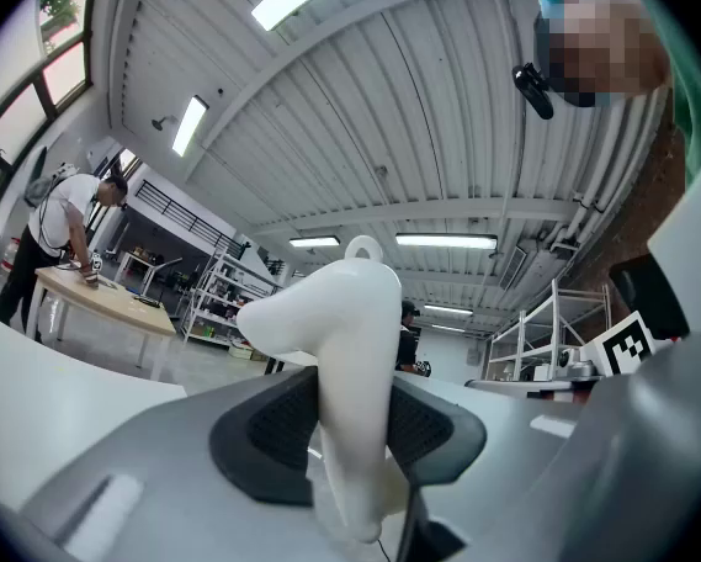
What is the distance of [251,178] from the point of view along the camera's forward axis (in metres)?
2.464

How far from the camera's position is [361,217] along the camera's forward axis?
249.1 cm

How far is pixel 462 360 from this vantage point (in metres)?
5.305

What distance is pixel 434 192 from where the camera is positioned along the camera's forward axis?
6.286 feet

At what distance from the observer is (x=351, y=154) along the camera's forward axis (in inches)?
68.70

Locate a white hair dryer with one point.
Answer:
(351, 338)

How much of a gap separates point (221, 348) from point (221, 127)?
3945mm

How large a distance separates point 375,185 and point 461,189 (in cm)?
98.9

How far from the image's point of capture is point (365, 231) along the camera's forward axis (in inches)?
120.89

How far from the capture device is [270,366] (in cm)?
182.5

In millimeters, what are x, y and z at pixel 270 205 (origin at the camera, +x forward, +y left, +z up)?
(3035, 1443, 1375)

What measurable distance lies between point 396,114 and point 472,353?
6.537 m

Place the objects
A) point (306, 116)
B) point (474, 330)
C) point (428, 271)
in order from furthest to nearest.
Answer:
point (474, 330) > point (428, 271) > point (306, 116)

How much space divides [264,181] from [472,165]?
2.762 metres

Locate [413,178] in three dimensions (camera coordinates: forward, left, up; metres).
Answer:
(1.820, -0.694, 1.122)

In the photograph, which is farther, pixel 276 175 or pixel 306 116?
pixel 276 175

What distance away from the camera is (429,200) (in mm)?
2038

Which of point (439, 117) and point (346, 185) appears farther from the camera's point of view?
point (346, 185)
